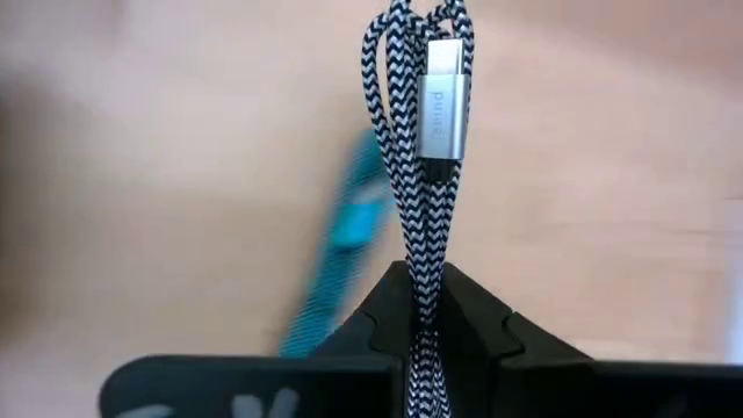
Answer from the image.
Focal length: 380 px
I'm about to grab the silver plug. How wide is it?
around 10 millimeters
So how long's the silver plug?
around 29 millimeters
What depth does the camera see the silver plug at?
around 79 millimeters
